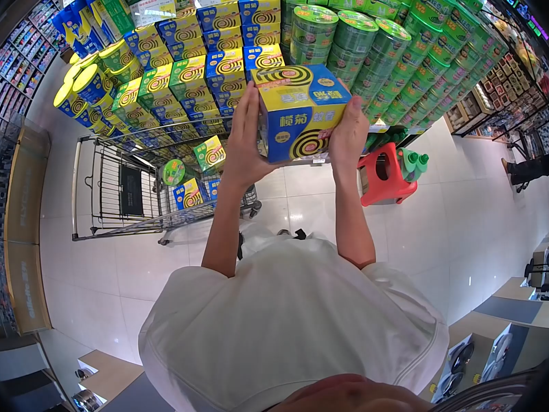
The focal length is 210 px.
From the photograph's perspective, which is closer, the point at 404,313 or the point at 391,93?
the point at 404,313

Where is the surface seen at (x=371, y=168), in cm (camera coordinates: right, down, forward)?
(66.0, -24.6, 131.6)

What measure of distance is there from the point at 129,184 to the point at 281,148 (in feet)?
3.038

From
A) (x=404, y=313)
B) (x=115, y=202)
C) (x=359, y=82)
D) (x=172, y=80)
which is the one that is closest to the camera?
(x=404, y=313)

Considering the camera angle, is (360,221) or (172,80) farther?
(172,80)

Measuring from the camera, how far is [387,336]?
0.203 metres

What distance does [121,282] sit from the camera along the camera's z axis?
1.387 m

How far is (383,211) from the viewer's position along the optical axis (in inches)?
61.58

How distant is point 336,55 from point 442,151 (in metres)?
1.882

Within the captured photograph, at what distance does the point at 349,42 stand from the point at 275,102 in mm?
506

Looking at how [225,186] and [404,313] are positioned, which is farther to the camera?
[225,186]

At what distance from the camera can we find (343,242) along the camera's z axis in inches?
15.46

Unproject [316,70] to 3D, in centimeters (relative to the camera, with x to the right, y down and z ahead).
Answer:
(7.4, -23.0, 30.2)

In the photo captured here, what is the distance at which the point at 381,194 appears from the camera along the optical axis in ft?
4.380

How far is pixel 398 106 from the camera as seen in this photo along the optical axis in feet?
2.808

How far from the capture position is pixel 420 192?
5.125 feet

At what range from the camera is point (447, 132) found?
165.4 centimetres

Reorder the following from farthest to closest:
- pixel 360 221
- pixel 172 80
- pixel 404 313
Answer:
pixel 172 80
pixel 360 221
pixel 404 313

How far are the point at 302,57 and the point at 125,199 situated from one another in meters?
0.968

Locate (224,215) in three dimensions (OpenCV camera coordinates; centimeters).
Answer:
(-8.9, 1.7, 37.5)

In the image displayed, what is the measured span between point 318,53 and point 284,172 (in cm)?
109.6

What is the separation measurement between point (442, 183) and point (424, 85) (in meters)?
1.383

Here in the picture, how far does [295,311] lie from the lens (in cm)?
26.2
